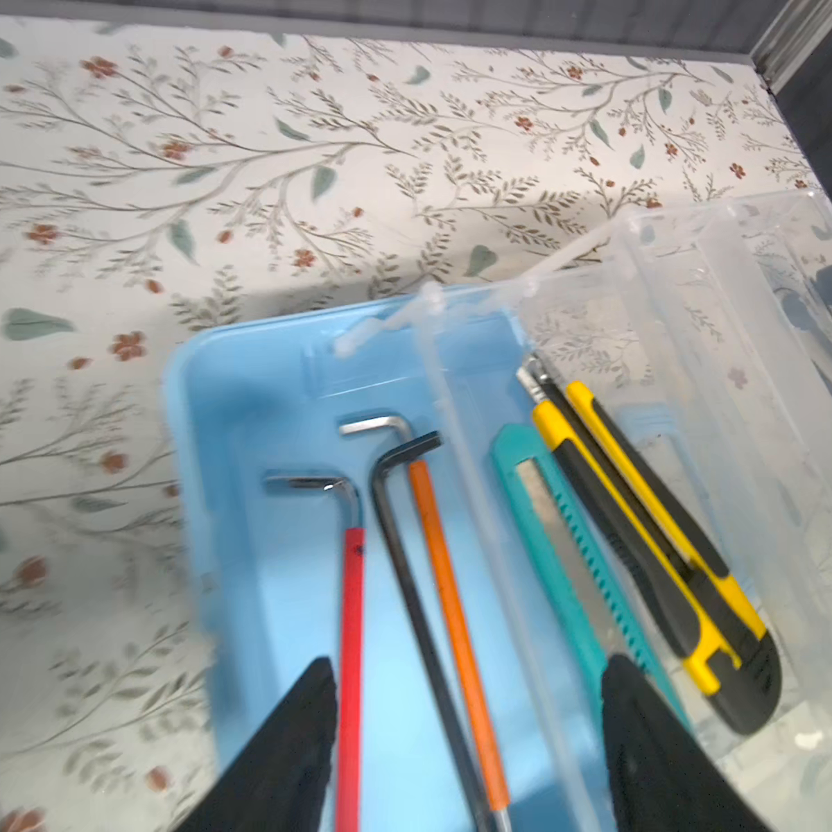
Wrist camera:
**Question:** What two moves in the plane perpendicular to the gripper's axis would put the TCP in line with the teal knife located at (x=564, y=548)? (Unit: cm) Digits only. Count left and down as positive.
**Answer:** (-4.1, 4.0)

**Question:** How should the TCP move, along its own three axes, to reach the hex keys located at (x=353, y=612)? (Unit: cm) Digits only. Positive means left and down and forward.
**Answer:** (5.3, 9.3, 10.2)

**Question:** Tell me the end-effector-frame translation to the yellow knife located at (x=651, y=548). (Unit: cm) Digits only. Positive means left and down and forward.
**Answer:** (-7.6, 4.1, 8.4)

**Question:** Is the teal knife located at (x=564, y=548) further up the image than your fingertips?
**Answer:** yes

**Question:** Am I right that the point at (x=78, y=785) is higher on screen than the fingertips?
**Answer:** no

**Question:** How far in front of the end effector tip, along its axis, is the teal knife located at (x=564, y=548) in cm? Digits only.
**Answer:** 8.3

